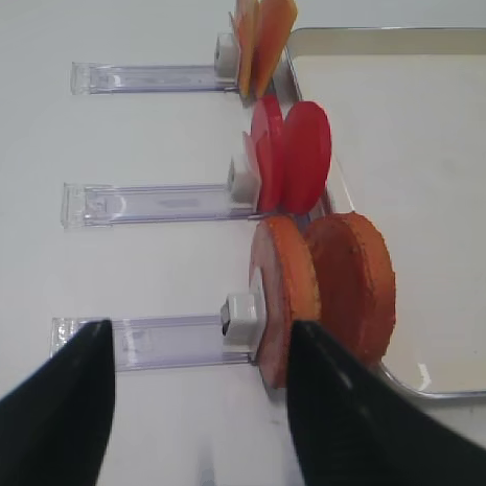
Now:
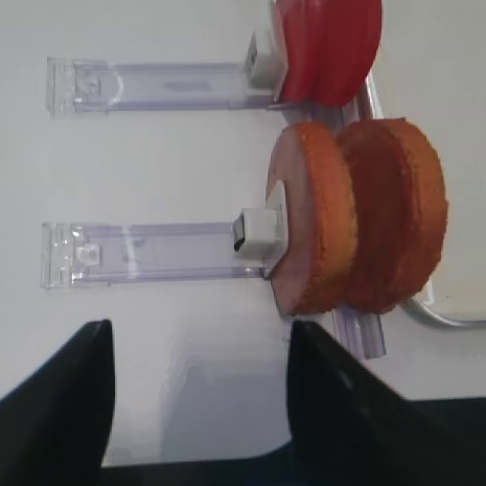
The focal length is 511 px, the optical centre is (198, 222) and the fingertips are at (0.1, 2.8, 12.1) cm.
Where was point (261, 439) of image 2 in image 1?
out of view
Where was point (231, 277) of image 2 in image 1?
[222, 363]
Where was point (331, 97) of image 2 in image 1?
[298, 206]
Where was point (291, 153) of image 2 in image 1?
[263, 240]
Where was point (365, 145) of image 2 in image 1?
[325, 235]
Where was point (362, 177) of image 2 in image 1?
[325, 261]
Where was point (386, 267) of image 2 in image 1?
[351, 334]
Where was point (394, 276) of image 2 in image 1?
[358, 340]
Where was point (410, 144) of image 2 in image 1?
[358, 228]
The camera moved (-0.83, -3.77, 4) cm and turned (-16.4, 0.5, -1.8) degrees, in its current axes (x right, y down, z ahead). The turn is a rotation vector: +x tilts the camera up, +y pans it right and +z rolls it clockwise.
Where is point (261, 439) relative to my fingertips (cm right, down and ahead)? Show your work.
Same point in image 1: out of view, so can't triangulate
Depth ~ 26.8 cm
Right of the camera = (x - centre x) * depth / focal length = (261 - 198) * 26.8 / 511 = 3.3 cm
Down from the camera = (y - centre y) * depth / focal length = (439 - 222) * 26.8 / 511 = 11.4 cm
Offset = (right, down, depth) - fingertips = (3.3, 11.4, 26.8) - (0.1, 2.8, 12.1) = (3.2, 8.6, 14.7) cm
Would the fingertips close on that exact spot? no
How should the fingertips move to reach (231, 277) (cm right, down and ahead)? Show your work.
Same point in image 1: (222, 363)
Lens distortion: small
With the camera's turn undone = (222, 363) rotated by (16.4, -0.5, 1.8) degrees = (215, 214)
Shift in y = 214 - 277 = -63 px
Pixels from centre = 214 - 222 = -8 px
Depth = (focal length * move down - pixels from centre * move ahead) / shift = (511 * (-3.77) - (-8) * 4) / (-63) = (-1926.47 - (-32)) / (-63) = -1894.47 / (-63) = 30.1 cm
Right of the camera = (x - centre x) * depth / focal length = (231 - 198) * 30.1 / 511 = 1.9 cm
Down from the camera = (y - centre y) * depth / focal length = (277 - 222) * 30.1 / 511 = 3.2 cm
Offset = (right, down, depth) - fingertips = (1.9, 3.2, 30.1) - (0.1, 2.8, 12.1) = (1.8, 0.4, 18.0) cm
Would the fingertips close on that exact spot? no
